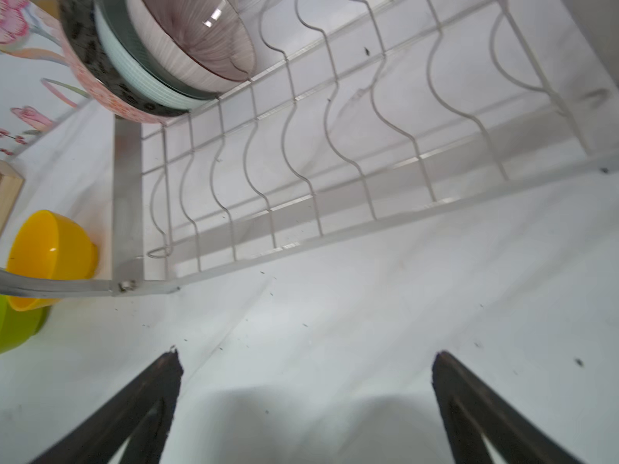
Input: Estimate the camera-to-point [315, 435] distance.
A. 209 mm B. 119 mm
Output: A
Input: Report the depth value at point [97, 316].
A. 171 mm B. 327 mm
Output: B
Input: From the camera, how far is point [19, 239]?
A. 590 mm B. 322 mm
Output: B
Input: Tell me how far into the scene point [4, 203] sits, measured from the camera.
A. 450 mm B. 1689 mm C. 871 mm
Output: A
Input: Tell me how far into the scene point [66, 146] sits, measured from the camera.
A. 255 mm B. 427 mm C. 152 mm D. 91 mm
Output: B
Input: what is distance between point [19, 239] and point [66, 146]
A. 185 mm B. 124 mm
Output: A
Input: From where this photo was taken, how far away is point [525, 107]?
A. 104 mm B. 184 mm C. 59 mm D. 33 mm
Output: B
